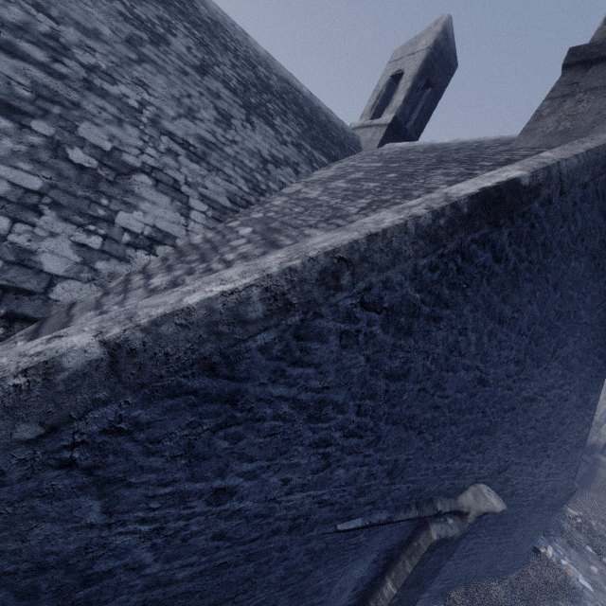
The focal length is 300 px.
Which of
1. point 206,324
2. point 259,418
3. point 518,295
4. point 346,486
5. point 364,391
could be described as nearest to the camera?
point 206,324

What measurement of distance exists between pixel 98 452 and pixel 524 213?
3.75 m

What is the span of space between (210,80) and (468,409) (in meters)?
6.58

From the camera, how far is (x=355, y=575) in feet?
15.0

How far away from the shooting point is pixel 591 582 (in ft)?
34.4

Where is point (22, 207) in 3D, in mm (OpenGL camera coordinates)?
(-2487, 843, -2684)

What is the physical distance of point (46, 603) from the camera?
74.0 inches

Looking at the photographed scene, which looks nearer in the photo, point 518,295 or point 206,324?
point 206,324

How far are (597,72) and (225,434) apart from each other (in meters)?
6.26

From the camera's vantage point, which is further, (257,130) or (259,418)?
(257,130)

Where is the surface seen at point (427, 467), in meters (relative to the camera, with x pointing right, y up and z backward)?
(1.72, -2.27, -4.18)

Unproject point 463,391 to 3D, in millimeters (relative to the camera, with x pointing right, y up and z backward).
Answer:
(1993, -1099, -3762)

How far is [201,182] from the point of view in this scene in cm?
417

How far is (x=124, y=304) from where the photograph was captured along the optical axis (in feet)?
7.93

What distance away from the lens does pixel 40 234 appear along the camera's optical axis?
2699 mm

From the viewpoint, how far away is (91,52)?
3.78m

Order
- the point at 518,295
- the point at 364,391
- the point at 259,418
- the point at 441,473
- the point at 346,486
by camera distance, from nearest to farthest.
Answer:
the point at 259,418 < the point at 364,391 < the point at 346,486 < the point at 518,295 < the point at 441,473

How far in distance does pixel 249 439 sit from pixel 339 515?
81.6 inches

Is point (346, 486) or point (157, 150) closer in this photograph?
point (346, 486)

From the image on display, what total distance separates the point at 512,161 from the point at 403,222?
9.15ft

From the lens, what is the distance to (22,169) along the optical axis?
2795 mm

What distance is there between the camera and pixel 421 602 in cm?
648

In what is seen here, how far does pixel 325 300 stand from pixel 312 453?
1479mm
